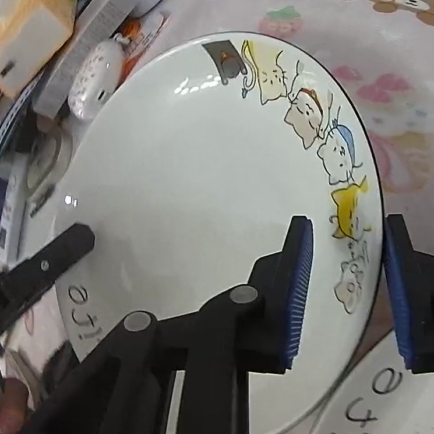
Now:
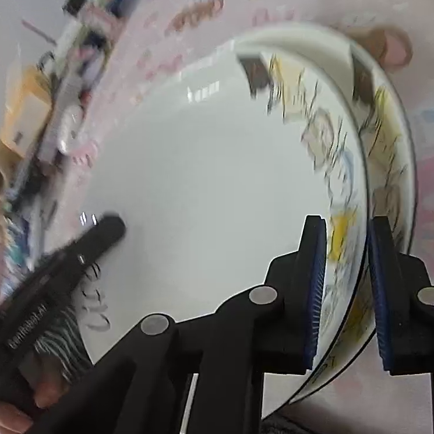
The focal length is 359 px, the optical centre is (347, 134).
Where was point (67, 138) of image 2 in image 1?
[89, 98]
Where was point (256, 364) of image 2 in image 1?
on the gripper
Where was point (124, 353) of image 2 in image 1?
on the gripper
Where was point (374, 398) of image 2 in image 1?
out of view
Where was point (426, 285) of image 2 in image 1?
on the gripper
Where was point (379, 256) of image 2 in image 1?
on the gripper
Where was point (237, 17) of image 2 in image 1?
out of view
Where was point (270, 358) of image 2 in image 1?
on the gripper
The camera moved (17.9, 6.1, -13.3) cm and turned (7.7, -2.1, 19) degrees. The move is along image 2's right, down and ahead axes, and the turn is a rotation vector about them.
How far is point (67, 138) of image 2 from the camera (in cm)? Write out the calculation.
Same point in image 1: (89, 98)
Lens distortion: too large to triangulate
Depth ~ 35.5 cm
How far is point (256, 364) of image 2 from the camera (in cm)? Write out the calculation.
Same point in image 1: it moves with the camera, so can't triangulate
Depth ~ 5.8 cm
